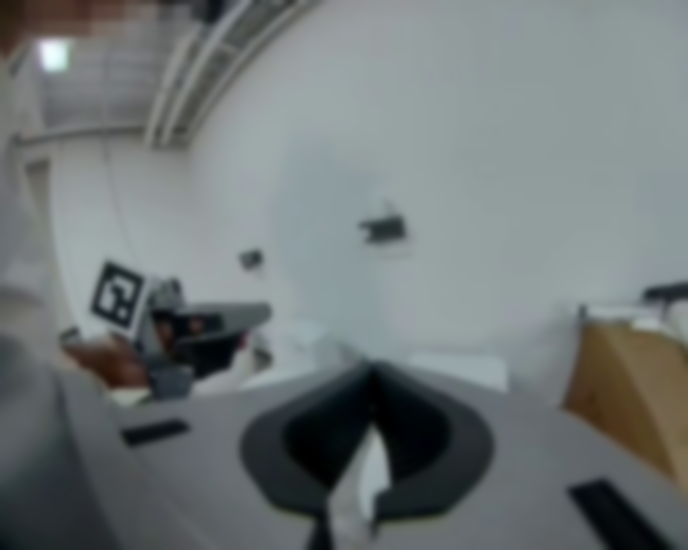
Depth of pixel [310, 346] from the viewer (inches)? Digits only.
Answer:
39.7
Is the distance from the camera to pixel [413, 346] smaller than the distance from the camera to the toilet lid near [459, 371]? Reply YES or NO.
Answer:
NO
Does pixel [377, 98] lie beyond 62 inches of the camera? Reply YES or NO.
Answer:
NO
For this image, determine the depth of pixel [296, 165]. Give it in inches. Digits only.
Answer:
42.9
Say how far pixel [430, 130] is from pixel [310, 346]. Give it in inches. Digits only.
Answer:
42.9
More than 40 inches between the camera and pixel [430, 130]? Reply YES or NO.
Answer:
NO
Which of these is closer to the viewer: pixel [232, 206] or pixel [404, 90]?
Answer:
pixel [404, 90]
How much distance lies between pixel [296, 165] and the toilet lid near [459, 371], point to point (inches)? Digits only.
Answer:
50.7
